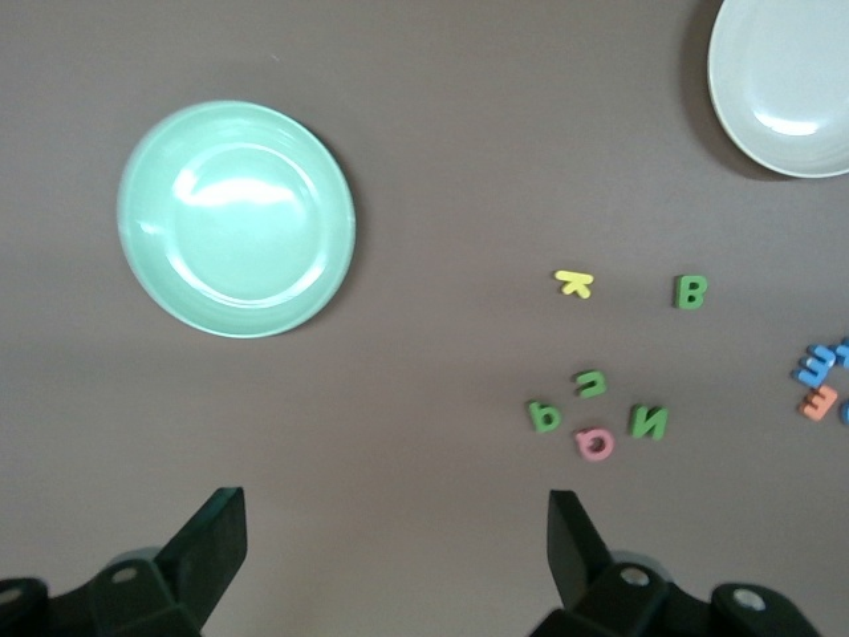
To line the gripper up with the glossy green plate at x=236, y=224, it needs to move six inches to the left.
Along the tool axis, the glossy green plate at x=236, y=224 sits beyond the tool tip by twelve inches.
To line up on the glossy green plate at x=236, y=224, the camera view shows the gripper should go up.
